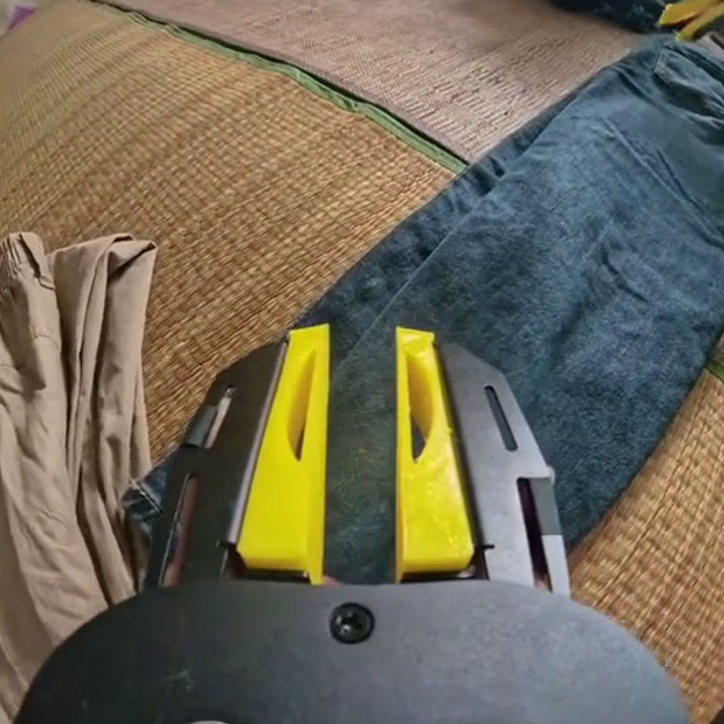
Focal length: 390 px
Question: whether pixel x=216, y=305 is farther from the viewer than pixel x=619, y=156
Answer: no

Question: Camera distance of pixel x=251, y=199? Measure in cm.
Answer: 32.9cm

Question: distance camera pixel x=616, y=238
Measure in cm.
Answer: 30.6cm

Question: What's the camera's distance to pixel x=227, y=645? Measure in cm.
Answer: 4.6cm

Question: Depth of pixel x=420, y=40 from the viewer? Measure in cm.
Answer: 45.7cm

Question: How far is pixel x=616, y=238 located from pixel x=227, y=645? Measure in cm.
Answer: 39.9cm

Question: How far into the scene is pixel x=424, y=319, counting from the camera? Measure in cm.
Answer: 27.2cm

